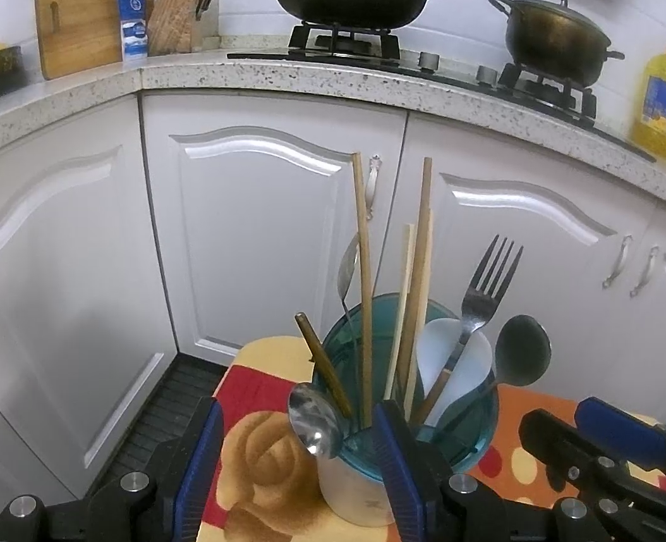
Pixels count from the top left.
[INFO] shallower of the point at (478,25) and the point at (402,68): The point at (402,68)
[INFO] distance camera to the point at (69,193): 479 mm
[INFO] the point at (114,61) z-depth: 751 mm
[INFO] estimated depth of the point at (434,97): 482 mm
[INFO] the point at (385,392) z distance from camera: 266 mm
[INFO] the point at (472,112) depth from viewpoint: 480 mm
